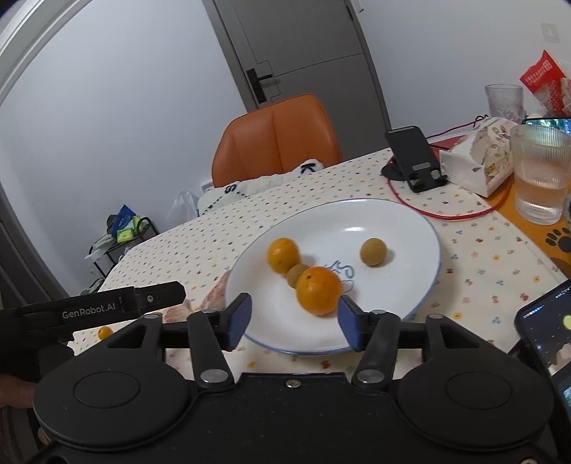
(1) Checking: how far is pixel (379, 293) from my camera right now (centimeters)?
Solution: It's roughly 22.9 cm from the lens.
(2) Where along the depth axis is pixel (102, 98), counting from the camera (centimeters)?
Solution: Close to 137.3 cm.
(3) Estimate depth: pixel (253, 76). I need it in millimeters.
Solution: Estimated at 1468 mm.
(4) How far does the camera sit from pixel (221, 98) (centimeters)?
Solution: The depth is 152.7 cm.
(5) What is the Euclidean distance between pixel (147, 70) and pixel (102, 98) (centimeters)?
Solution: Approximately 41.6 cm.
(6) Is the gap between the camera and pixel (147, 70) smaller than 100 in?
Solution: yep
